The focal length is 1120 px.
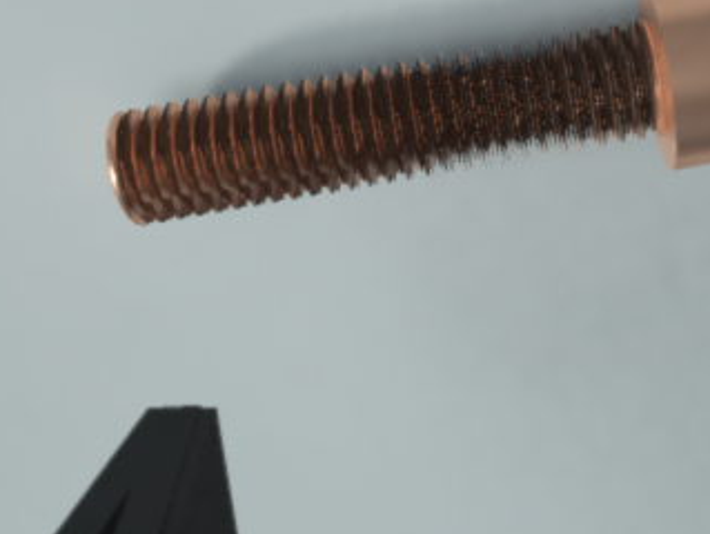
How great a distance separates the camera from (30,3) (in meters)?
0.154

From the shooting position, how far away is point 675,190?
163 mm

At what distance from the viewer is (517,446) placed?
19.1 cm

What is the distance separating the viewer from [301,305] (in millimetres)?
178

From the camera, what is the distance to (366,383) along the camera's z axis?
0.185 m

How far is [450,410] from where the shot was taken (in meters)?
0.187

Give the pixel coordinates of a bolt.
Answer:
(417, 119)

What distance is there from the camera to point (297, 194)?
5.82 inches
